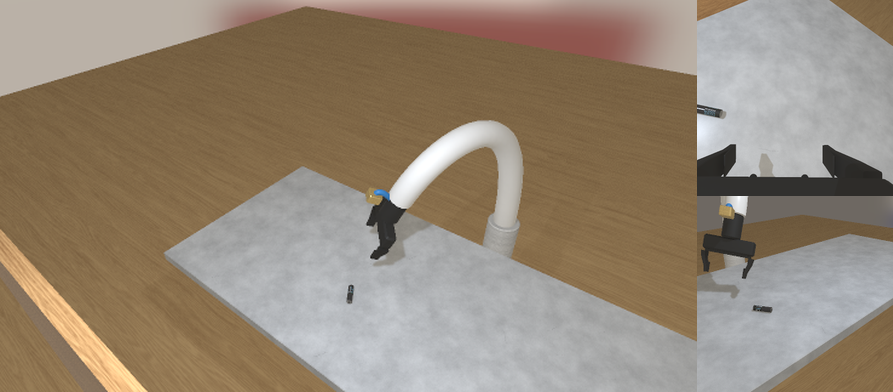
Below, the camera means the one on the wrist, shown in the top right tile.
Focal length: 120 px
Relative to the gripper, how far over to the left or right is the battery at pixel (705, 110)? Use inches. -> 4.8 inches left
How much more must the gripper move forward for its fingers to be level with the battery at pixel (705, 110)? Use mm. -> Around 60 millimetres
